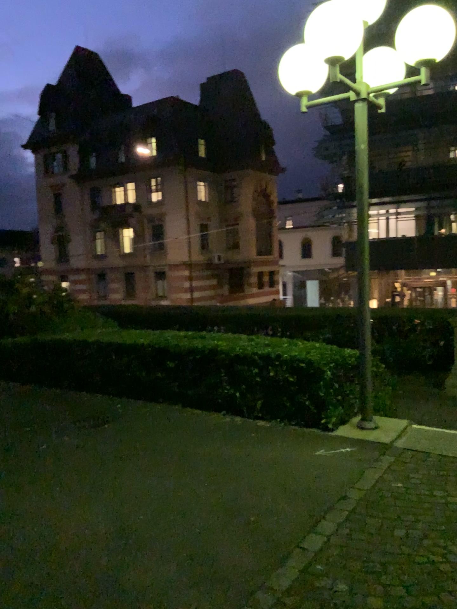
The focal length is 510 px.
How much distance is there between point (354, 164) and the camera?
4.91 meters

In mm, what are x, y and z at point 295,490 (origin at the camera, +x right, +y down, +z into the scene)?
(487, 1385, 3658)

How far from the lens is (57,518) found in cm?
337

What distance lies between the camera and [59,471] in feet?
13.8

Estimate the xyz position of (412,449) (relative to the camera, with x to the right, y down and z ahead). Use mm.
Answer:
(1591, 1312, 4387)

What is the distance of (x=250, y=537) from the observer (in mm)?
3027

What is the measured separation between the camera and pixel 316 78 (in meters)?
4.43

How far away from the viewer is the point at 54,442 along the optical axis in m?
4.92

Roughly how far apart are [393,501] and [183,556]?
1497mm

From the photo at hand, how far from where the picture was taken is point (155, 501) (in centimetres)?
356

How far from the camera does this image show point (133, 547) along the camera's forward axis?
2.97 m

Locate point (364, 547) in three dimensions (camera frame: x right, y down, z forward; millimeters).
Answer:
(781, 1426, 2904)

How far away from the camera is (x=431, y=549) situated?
2871mm

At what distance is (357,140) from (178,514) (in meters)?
3.69
